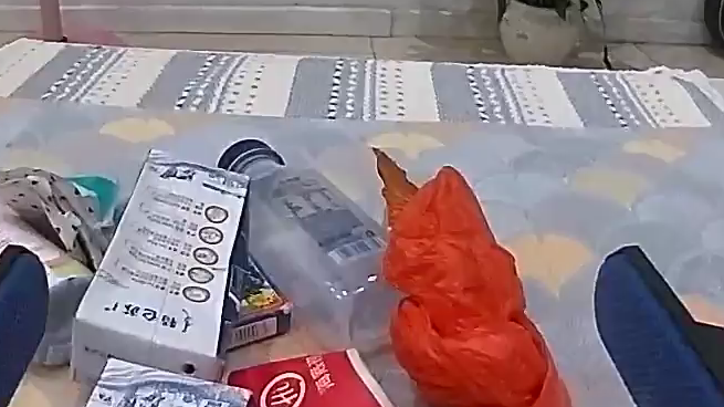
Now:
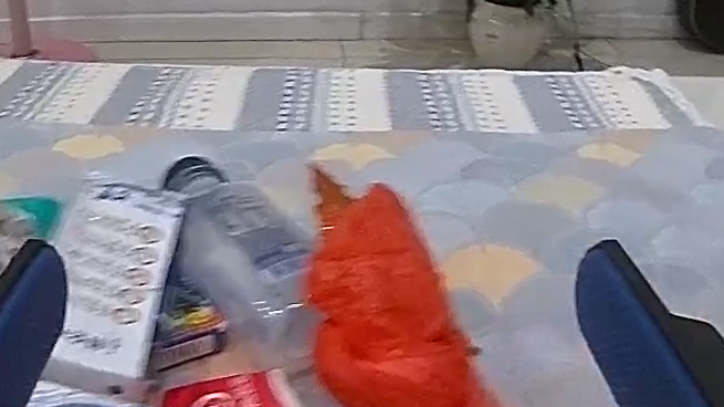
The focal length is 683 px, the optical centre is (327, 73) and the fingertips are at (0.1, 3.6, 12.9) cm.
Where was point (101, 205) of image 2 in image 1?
[166, 183]
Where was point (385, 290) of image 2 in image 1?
[468, 268]
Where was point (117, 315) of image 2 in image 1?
[188, 293]
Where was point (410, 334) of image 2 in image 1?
[491, 313]
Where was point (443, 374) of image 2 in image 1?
[524, 352]
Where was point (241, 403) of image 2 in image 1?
[314, 383]
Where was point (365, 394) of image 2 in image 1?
[449, 371]
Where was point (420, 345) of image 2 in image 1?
[501, 324]
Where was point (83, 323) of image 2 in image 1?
[154, 301]
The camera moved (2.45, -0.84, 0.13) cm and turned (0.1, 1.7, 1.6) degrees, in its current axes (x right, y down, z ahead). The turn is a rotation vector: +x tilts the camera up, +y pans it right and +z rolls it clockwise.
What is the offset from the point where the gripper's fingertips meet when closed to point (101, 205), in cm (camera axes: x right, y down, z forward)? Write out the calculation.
Match in image 1: (166, 183)
Lens distortion: too large to triangulate
Estimated depth: about 31.7 cm
Right of the camera: about -11.1 cm
Down from the camera: about 6.4 cm
Offset = (right, down, depth) - fingertips = (-11.1, 6.4, 31.7) - (0.1, 3.6, 12.9) = (-11.2, 2.8, 18.8) cm
Would the fingertips close on that exact spot? no
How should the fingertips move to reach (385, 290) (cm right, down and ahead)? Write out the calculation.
Match in image 1: (468, 268)
Lens distortion: small
Without the rotation = (468, 268) rotated by (-0.1, -1.7, -1.6) degrees = (452, 264)
Shift in x = 452 - 385 = 67 px
Pixels from centre = 452 - 327 = 125 px
Depth = (focal length * move right - pixels from centre * move ahead) / shift = (683 * 2.45 - 125 * 0.13) / 67 = (1673.35 - 16.25) / 67 = 1657.1 / 67 = 24.7 cm
Right of the camera: about 2.2 cm
Down from the camera: about 8.1 cm
Offset = (right, down, depth) - fingertips = (2.2, 8.1, 24.7) - (0.1, 3.6, 12.9) = (2.1, 4.5, 11.8) cm
Would the fingertips close on that exact spot? no
